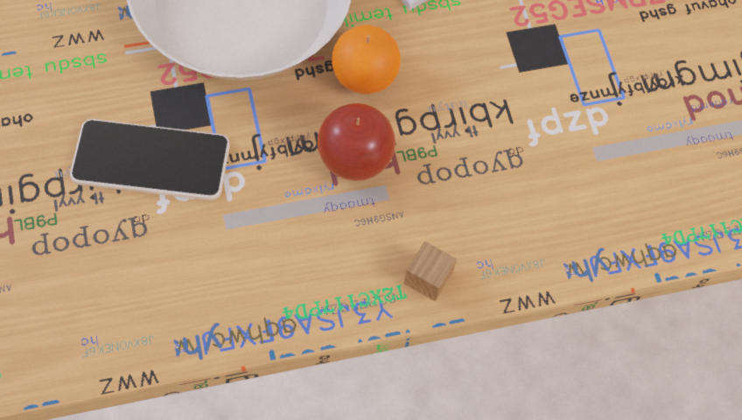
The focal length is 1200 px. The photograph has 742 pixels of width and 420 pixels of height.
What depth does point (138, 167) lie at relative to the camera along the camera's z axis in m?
1.209

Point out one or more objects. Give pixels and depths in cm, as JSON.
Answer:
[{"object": "phone", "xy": [150, 159], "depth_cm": 121.4}]

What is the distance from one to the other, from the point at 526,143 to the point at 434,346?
87.1cm

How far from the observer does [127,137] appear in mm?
1223

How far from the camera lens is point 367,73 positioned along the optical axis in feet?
3.996

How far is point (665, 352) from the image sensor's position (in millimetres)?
2083

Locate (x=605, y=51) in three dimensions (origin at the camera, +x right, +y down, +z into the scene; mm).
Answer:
(255, -173, 1308)

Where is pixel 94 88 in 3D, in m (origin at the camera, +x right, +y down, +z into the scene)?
(-0.290, -0.127, 1.256)

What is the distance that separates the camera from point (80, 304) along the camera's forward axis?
1.151 metres

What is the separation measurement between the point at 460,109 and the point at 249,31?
0.242 metres

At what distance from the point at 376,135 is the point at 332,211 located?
9.4cm

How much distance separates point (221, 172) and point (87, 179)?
5.28 inches

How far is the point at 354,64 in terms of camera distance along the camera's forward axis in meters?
1.217

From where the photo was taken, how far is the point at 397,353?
6.751 ft

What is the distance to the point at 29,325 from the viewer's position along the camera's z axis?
1139 mm

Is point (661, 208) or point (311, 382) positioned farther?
point (311, 382)

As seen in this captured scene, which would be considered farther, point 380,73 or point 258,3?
point 258,3

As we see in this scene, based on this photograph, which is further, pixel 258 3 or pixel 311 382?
pixel 311 382
